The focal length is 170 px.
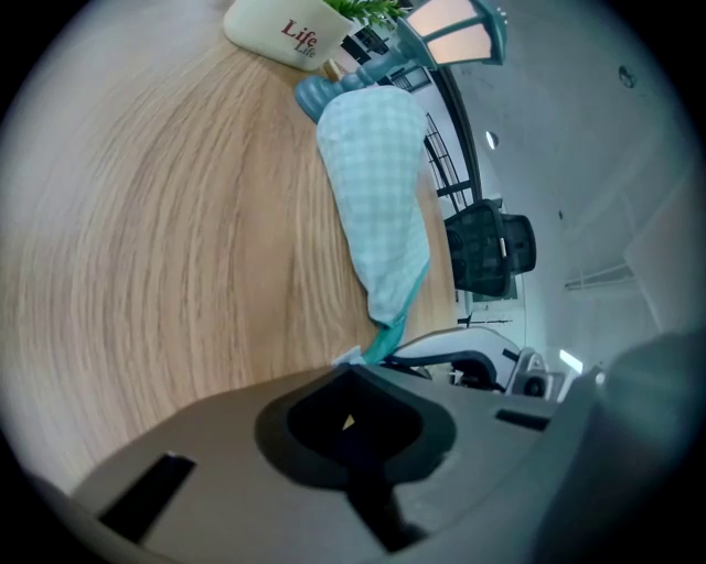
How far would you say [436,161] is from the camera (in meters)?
0.80

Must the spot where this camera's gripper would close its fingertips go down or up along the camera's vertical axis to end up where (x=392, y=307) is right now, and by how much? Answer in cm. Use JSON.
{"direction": "up", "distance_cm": 3.1}

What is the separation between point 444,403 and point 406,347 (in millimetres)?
70

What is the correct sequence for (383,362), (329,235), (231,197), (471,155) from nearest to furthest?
1. (231,197)
2. (329,235)
3. (383,362)
4. (471,155)

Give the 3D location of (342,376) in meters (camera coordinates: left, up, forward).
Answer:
(0.005, -0.057, 0.092)

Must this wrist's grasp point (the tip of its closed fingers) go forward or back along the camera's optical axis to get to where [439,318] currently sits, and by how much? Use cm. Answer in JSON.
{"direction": "forward", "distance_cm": 19.8}

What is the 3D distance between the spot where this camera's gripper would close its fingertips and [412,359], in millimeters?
40

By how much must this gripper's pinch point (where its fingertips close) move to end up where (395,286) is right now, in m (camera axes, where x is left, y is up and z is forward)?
(-0.029, 0.049, 0.026)

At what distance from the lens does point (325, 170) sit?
0.12 metres

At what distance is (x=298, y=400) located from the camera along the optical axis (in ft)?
0.20

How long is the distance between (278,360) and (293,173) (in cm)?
11.1

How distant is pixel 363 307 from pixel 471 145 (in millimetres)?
1080

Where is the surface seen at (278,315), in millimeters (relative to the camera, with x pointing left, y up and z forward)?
(36, -17, 77)

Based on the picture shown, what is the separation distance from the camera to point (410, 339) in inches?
7.57

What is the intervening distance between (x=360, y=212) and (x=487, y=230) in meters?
0.94

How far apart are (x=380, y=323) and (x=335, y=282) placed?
61 mm

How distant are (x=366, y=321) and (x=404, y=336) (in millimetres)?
77

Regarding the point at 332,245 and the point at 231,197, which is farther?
the point at 332,245

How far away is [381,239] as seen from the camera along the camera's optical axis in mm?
102

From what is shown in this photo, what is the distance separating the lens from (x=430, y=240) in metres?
0.34

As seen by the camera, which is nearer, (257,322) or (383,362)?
(257,322)

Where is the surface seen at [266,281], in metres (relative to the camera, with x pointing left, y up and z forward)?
(0.041, 0.000, 0.075)

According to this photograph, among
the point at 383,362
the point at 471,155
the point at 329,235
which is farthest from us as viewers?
the point at 471,155

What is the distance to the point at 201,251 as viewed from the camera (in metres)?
0.05

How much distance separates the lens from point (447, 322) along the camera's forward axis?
0.36 meters

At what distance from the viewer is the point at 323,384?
78 millimetres
